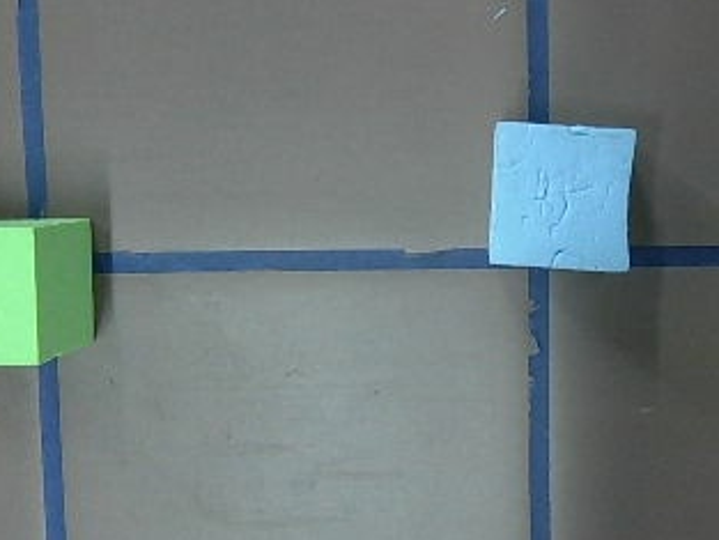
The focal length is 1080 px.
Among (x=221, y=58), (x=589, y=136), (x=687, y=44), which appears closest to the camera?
(x=589, y=136)

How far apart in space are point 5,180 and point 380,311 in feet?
0.620

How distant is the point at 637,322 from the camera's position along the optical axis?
0.496 meters

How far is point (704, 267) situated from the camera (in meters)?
0.488

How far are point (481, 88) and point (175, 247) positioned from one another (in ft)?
0.537

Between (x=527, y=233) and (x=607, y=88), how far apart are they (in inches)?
3.65

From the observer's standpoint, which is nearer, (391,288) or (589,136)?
(589,136)

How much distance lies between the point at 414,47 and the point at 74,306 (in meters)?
0.196

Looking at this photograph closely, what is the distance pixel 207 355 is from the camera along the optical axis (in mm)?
529

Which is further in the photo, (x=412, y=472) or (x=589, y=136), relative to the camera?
(x=412, y=472)

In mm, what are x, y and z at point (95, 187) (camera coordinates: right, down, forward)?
(-124, -39, 529)

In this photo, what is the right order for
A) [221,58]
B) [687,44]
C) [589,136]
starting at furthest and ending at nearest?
[221,58] → [687,44] → [589,136]

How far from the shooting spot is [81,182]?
0.529m

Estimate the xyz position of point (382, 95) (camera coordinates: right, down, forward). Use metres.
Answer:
(0.011, -0.081, 0.502)

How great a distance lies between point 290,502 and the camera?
1.743ft

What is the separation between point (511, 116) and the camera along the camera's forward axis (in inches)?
19.43

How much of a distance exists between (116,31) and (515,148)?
20.2cm

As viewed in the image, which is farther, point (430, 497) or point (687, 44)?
point (430, 497)

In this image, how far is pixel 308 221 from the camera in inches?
20.28

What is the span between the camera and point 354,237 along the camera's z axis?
1.682ft

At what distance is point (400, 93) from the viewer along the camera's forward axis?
0.500 meters

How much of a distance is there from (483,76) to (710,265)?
0.138 metres

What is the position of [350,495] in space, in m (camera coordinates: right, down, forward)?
(-0.004, 0.109, 0.526)
